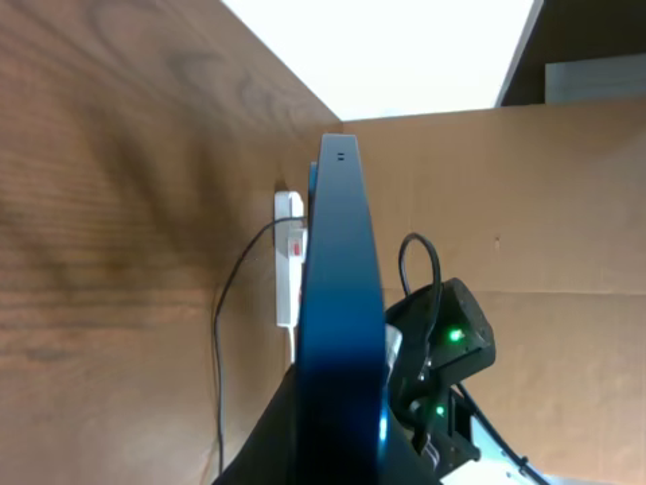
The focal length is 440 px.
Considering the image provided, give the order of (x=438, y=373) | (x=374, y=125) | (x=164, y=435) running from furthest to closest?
1. (x=374, y=125)
2. (x=164, y=435)
3. (x=438, y=373)

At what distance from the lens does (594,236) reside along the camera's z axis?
906 mm

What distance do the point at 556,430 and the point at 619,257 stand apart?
39.7 cm

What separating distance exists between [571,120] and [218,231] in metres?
0.808

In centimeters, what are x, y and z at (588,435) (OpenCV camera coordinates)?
(57.2, 41.5, 91.9)

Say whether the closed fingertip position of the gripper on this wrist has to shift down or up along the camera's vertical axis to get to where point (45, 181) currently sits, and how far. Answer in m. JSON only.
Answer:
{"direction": "up", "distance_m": 0.074}

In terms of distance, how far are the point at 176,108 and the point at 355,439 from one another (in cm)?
42.7

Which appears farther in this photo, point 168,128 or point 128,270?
point 168,128

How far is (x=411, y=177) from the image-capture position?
1.027 metres

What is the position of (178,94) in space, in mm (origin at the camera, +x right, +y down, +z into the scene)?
(-143, -146, 433)

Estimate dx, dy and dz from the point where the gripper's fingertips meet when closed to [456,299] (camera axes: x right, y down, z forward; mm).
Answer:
(98, 9, 227)

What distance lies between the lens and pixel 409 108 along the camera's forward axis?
3.215 ft

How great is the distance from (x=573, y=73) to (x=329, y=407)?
43.93 inches

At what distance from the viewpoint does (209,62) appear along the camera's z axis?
19.32 inches

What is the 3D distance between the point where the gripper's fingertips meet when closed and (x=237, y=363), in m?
0.480

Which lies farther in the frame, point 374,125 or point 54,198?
point 374,125

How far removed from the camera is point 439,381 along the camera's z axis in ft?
1.114

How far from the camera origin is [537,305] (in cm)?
94.5

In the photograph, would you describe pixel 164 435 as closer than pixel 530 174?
Yes

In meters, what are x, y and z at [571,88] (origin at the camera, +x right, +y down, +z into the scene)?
(0.551, -0.342, 0.951)

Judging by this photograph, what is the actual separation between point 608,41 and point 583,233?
0.392m

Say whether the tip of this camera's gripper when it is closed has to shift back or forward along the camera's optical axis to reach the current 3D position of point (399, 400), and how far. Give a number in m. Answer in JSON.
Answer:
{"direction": "forward", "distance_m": 0.243}

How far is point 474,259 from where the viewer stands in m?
0.983

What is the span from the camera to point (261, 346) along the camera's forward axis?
62.1 centimetres

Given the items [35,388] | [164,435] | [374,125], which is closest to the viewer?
[35,388]

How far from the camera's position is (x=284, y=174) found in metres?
0.712
